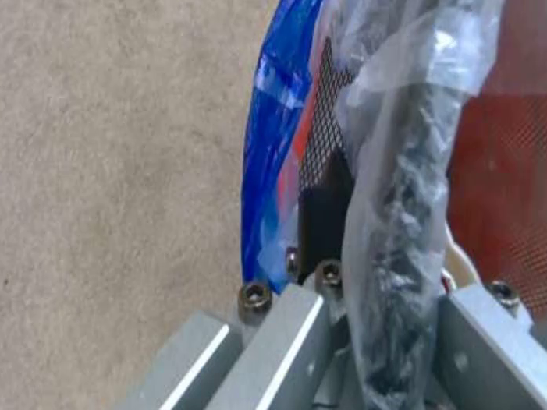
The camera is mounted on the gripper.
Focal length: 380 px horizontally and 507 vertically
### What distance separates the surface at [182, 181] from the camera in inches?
15.4 in.

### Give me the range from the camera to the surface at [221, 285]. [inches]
15.8 in.

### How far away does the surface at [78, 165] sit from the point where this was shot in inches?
14.4 in.

